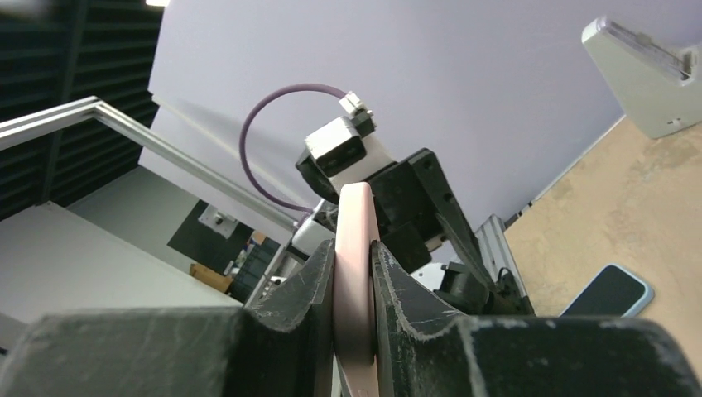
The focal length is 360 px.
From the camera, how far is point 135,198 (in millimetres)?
3403

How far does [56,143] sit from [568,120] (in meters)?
3.140

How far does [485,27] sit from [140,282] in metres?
3.057

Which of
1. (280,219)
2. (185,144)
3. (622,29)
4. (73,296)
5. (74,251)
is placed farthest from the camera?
(74,251)

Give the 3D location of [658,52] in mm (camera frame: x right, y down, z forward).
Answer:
(408, -205, 481)

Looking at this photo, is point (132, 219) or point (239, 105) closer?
point (239, 105)

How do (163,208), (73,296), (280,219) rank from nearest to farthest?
(280,219), (73,296), (163,208)

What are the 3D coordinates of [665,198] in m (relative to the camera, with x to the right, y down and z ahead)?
(0.420, -0.007, 0.483)

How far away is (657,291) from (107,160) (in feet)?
12.808

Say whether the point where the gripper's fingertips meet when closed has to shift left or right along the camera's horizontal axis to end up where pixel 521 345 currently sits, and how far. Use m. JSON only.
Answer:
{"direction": "right", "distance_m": 0.017}

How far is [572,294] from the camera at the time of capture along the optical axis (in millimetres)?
535

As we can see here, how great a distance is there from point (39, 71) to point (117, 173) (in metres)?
1.503

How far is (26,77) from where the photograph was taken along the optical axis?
2.094 m

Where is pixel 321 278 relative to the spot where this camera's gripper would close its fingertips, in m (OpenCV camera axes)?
(-0.008, -0.005, -0.048)

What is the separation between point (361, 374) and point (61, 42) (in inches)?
115.89

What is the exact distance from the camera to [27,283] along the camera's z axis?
239.1 centimetres

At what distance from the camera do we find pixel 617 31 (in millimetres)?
476

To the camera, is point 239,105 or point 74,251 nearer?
point 239,105

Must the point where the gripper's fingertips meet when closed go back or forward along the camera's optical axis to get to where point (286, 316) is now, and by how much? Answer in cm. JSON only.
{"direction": "back", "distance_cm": 7.4}

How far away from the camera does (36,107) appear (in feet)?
7.388

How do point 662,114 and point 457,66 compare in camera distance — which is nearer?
point 662,114

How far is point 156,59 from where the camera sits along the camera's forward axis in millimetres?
885

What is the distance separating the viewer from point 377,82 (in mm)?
748

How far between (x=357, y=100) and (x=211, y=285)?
3.224m

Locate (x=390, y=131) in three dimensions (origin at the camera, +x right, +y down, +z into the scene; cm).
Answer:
(7.2, -16.0, 80.2)

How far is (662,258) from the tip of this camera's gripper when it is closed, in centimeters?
48.5

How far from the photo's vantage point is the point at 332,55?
0.746 metres
